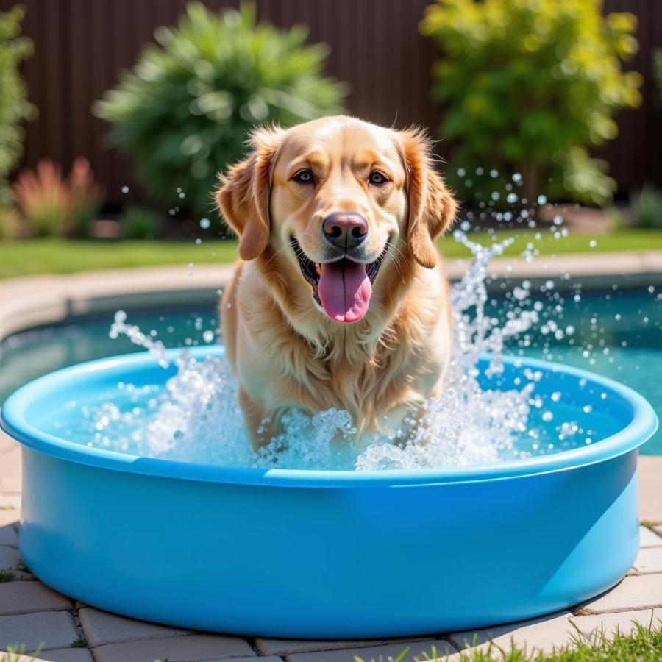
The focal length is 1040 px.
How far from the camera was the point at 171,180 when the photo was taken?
11.8 metres

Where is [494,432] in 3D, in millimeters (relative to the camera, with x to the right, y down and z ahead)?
(695, 430, 4414)

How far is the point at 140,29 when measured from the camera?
13.7 m

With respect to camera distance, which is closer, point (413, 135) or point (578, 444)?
point (413, 135)

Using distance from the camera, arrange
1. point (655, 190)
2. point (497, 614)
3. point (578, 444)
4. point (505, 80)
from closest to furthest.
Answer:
point (497, 614)
point (578, 444)
point (505, 80)
point (655, 190)

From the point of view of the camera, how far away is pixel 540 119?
1229 cm

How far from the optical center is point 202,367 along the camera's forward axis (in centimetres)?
471

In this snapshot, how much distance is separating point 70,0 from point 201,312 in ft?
23.7

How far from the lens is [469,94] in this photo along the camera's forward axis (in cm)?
1296

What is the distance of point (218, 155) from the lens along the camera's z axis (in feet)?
37.1

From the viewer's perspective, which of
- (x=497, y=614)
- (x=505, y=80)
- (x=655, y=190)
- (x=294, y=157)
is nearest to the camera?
(x=497, y=614)

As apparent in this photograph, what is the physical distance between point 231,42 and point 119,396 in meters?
7.61

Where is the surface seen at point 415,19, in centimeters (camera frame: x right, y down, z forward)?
(118, -434, 1448)

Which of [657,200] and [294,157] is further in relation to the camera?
[657,200]

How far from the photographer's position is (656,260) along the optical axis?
8.93 metres

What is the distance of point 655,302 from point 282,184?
5.91 meters

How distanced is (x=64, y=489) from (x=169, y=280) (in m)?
5.15

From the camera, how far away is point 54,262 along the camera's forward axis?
9117 millimetres

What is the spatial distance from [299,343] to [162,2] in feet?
36.9

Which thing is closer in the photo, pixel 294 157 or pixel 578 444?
pixel 294 157

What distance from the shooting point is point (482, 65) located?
42.8 ft

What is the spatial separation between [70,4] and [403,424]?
1150 cm

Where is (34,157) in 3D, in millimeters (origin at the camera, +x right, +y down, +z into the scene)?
(-3911, -2292, 13695)
